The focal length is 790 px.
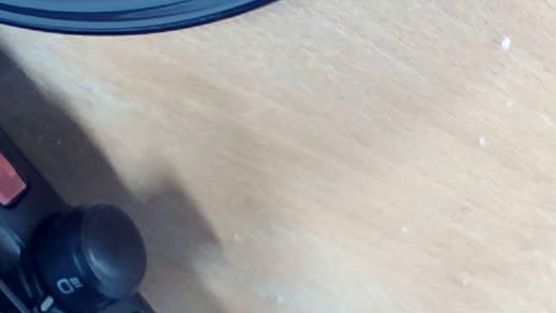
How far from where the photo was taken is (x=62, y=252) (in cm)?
23.5

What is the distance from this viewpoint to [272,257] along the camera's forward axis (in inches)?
11.63

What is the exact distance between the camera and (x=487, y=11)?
9.16 inches

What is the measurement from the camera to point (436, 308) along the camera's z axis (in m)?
0.29

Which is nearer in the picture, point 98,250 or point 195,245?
point 98,250

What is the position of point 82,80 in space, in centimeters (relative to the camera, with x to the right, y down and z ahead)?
(-6.9, -2.7, 27.8)

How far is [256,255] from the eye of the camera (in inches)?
11.71

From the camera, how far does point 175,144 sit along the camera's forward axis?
0.924ft

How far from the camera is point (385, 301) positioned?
11.47 inches

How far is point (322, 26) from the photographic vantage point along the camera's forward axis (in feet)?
0.81

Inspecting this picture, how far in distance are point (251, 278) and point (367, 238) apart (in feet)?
0.17

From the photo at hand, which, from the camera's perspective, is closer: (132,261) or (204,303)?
(132,261)

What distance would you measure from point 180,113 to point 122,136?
2.7 centimetres

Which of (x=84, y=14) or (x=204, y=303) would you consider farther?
(x=204, y=303)

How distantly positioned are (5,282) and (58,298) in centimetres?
1.7

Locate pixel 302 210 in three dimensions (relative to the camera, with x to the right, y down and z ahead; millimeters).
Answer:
(9, 19, 281)

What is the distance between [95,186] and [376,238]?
0.11 metres

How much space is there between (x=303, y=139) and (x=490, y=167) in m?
0.06

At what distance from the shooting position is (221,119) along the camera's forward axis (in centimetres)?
27.2

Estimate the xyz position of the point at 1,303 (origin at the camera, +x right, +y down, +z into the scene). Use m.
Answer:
(-0.080, 0.043, 0.224)

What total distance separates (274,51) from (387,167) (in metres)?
0.05
